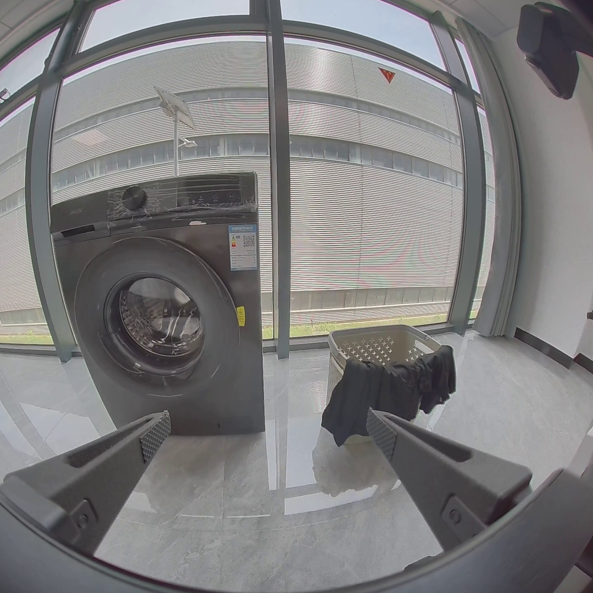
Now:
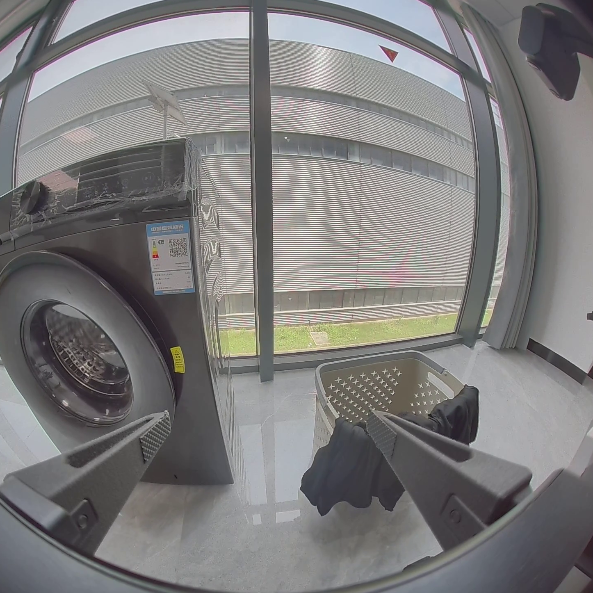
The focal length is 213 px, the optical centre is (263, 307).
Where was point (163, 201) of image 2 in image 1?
[241, 212]
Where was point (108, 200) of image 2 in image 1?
[203, 208]
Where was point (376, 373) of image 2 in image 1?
[374, 341]
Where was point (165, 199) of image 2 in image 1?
[243, 211]
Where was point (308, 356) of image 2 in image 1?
[318, 339]
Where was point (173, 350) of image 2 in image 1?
[239, 309]
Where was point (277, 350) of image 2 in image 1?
[292, 335]
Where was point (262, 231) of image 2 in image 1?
[282, 232]
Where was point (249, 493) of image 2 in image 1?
[278, 440]
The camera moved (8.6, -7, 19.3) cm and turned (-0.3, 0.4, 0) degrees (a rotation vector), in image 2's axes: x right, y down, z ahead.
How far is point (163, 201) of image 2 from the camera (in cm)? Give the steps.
Match in image 1: (241, 212)
Lens distortion: too large to triangulate
Depth by eye ≈ 26.3 cm
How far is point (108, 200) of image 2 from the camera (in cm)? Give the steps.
Match in image 1: (203, 208)
Lens distortion: too large to triangulate
Depth by eye ≈ 24.6 cm
